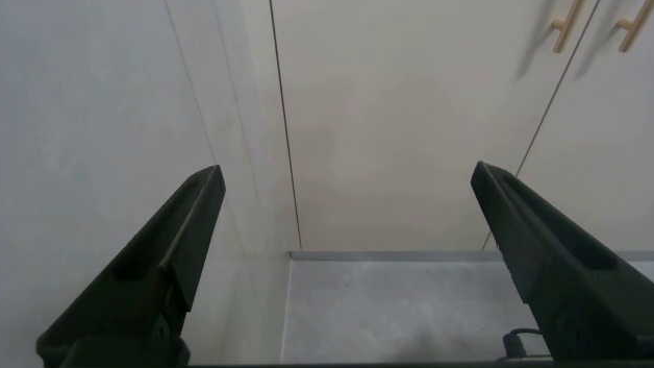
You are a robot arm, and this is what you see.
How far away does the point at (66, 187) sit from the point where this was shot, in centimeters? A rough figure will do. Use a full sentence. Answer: The depth of the point at (66, 187) is 14 cm.
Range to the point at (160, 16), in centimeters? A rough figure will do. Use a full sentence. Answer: The z-distance from the camera to the point at (160, 16) is 20 cm.
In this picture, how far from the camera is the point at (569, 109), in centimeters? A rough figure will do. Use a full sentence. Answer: From where the picture was taken, the point at (569, 109) is about 51 cm away.
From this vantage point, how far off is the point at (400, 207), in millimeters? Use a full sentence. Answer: Seen from the camera, the point at (400, 207) lies at a depth of 650 mm.
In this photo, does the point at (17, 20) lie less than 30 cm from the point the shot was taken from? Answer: yes
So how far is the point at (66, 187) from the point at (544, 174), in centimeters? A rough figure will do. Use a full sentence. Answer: A string stretched from the point at (66, 187) to the point at (544, 174) would measure 67 cm.
